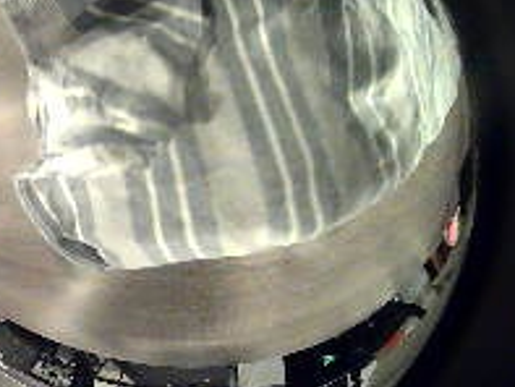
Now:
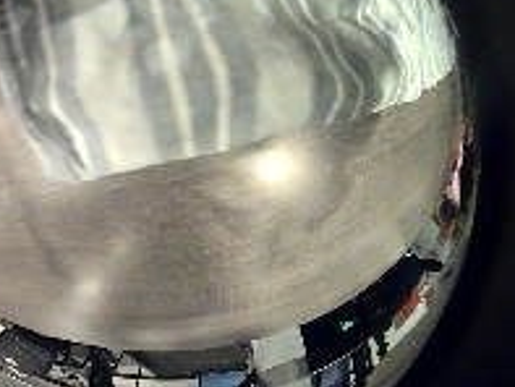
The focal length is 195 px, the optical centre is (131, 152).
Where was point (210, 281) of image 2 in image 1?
[205, 303]
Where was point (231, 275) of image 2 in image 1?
[225, 301]
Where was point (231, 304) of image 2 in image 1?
[222, 327]
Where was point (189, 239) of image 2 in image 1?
[192, 266]
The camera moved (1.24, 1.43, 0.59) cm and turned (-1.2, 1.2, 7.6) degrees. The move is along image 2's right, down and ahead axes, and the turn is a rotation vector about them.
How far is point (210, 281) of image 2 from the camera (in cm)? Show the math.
Same point in image 1: (205, 303)
Lens distortion: too large to triangulate
Estimated depth ≈ 12.8 cm
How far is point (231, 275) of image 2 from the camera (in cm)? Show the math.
Same point in image 1: (225, 301)
Lens distortion: too large to triangulate
Estimated depth ≈ 12.3 cm
